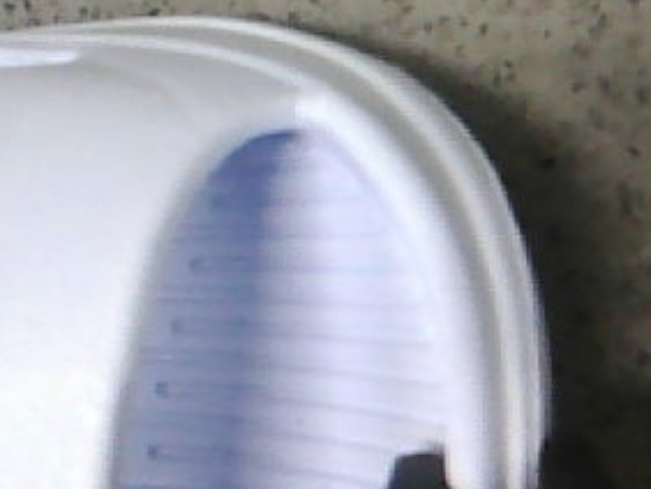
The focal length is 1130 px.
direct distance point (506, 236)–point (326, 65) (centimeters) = 4
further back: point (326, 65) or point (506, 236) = point (326, 65)
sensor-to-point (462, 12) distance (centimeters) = 16
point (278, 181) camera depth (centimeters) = 14
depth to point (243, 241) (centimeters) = 14
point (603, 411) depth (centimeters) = 14
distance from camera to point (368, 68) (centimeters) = 15
